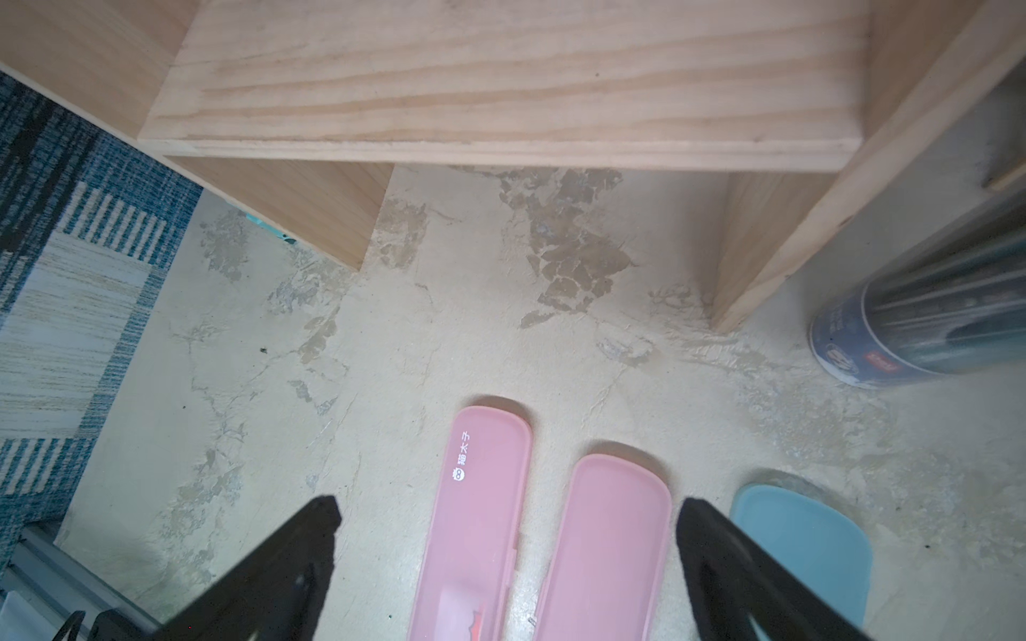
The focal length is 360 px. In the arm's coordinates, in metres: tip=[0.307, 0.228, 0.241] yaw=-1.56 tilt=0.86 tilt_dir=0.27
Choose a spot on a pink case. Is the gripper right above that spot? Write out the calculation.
Pink case: at (479, 499)
Going straight down, the gripper lands at: (587, 483)
Error right in the image ~ -0.089 m
Error up in the image ~ -0.014 m
Image right, in the arm's axes = (cos(yaw), sin(yaw)) = (cos(-1.56), sin(-1.56)) = (0.011, -1.000)
Image up, in the arm's axes = (-sin(yaw), cos(yaw)) = (1.000, 0.011)
Move = error right * image right + error up * image up = -0.089 * (0.011, -1.000) + (-0.014) * (1.000, 0.011) = (-0.015, 0.089) m
Target = tip + move = (0.307, 0.228) + (-0.015, 0.089) = (0.292, 0.317) m
Length of the move = sqrt((-0.015)**2 + 0.089**2) = 0.090 m
Lined up (within 0.02 m)? 0.090 >= 0.02, so no
